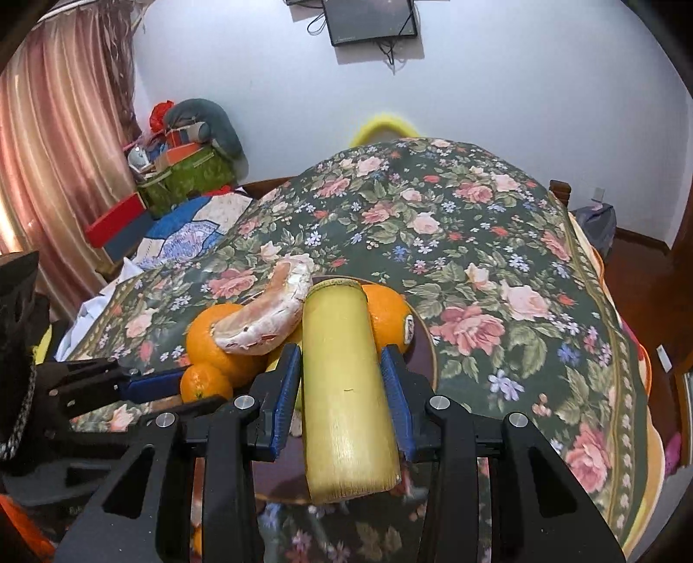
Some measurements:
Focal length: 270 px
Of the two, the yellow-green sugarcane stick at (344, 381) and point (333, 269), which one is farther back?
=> point (333, 269)
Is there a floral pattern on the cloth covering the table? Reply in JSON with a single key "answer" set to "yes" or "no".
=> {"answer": "yes"}
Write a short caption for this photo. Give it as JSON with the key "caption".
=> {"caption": "A robot gripper holding a thick cylindrical stalk over a plate of fruit"}
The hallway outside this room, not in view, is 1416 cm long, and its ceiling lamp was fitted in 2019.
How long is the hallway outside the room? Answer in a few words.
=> 1416 cm
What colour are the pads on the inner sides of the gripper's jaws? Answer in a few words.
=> Blue
